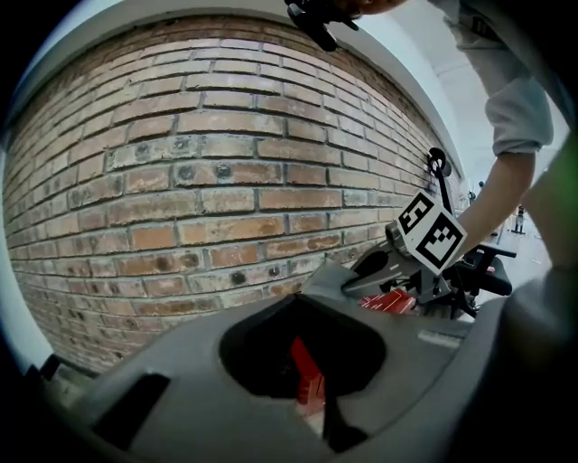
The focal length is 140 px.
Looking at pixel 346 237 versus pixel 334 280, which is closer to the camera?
pixel 334 280

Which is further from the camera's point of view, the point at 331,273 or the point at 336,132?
the point at 336,132

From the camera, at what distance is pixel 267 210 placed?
0.991ft

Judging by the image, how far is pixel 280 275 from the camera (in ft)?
1.119

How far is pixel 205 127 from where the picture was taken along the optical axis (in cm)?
21.8

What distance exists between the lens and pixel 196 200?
0.241m

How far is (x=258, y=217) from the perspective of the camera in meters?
0.297

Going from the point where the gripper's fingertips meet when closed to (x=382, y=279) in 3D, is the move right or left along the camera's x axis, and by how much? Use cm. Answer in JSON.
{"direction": "right", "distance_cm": 12.0}

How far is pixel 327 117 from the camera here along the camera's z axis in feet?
1.041

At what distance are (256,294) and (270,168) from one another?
0.308 metres

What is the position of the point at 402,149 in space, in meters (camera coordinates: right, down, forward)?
(0.524, -0.379, 0.481)

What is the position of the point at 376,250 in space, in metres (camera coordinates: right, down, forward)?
(0.149, 0.037, 0.215)

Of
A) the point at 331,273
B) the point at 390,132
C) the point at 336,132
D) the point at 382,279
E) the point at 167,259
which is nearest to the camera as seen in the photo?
the point at 382,279

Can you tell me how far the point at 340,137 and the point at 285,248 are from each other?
358 mm

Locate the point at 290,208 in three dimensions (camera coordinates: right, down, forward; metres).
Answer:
(-0.002, -0.051, 0.322)

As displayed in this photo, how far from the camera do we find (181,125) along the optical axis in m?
0.196

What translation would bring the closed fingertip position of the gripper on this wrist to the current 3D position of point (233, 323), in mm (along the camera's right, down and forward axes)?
(-38, -5, -51)

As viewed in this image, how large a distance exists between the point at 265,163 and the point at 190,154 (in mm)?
161

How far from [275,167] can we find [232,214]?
0.466ft

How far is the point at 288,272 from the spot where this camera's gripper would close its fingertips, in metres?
0.247

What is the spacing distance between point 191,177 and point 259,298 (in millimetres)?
326

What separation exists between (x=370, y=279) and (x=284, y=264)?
210 millimetres

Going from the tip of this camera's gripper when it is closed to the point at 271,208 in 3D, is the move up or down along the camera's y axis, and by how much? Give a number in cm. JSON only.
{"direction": "up", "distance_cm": 10.2}

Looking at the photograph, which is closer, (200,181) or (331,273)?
(331,273)

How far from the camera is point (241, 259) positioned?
0.975ft

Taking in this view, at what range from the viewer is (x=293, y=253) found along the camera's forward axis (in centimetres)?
34.5

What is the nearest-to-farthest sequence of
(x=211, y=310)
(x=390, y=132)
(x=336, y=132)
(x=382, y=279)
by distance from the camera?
1. (x=382, y=279)
2. (x=211, y=310)
3. (x=336, y=132)
4. (x=390, y=132)
